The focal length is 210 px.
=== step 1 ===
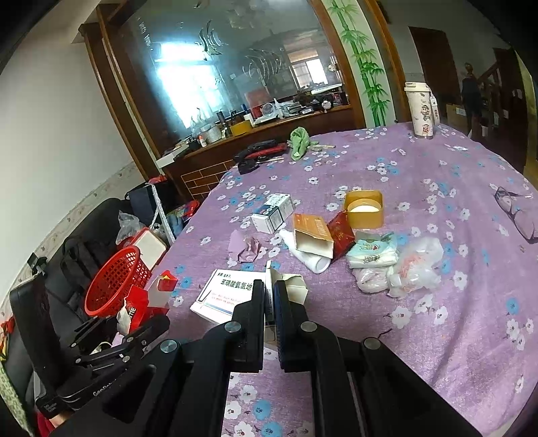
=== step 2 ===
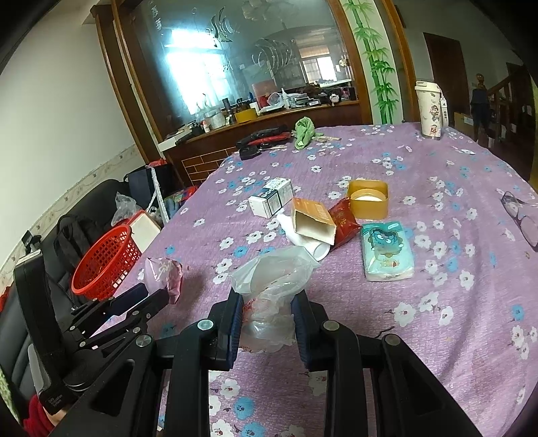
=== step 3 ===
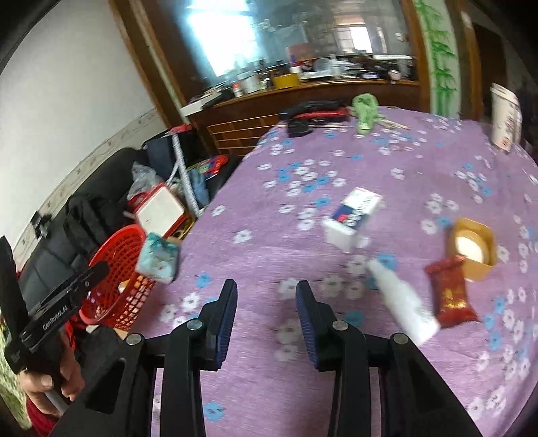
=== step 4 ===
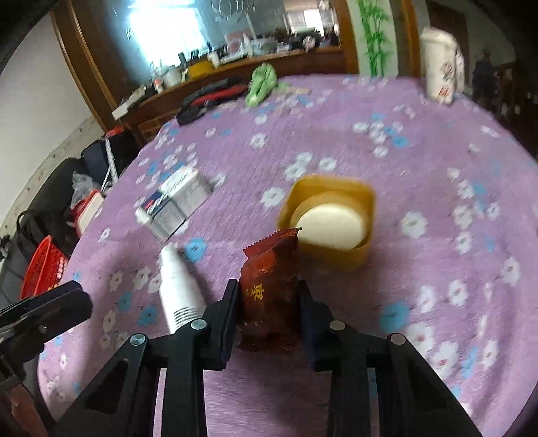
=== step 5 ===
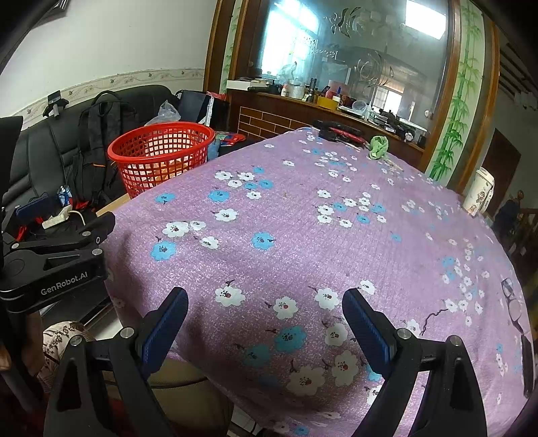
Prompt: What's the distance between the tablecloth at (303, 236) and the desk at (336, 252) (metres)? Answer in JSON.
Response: {"result_m": 0.042}

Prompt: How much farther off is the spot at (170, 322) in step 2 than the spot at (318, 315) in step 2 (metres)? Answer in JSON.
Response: {"result_m": 0.137}

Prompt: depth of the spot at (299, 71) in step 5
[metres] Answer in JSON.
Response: {"result_m": 0.970}

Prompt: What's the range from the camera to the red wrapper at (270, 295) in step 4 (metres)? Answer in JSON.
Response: {"result_m": 0.101}

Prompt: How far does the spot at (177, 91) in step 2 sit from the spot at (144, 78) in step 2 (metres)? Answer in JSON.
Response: {"result_m": 0.274}

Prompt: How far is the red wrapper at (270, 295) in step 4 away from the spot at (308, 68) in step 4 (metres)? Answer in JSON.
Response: {"result_m": 0.760}

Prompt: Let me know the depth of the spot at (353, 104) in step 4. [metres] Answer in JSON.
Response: {"result_m": 0.297}

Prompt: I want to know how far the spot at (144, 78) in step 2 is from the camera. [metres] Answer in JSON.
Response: {"result_m": 0.918}

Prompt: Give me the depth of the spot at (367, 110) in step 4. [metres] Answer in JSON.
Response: {"result_m": 0.274}

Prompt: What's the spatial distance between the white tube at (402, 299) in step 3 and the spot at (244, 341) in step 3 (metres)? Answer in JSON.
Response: {"result_m": 0.156}

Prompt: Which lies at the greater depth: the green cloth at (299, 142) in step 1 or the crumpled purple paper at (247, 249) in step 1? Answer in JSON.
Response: {"result": "green cloth"}

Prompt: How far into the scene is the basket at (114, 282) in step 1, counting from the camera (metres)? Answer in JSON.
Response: {"result_m": 0.447}

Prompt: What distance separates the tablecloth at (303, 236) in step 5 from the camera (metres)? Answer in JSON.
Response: {"result_m": 0.232}

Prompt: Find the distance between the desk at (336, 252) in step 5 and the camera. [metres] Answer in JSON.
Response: {"result_m": 0.222}

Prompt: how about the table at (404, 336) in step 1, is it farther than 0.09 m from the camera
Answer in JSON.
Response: {"result": true}

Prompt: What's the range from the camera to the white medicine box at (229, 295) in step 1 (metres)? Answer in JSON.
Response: {"result_m": 0.174}

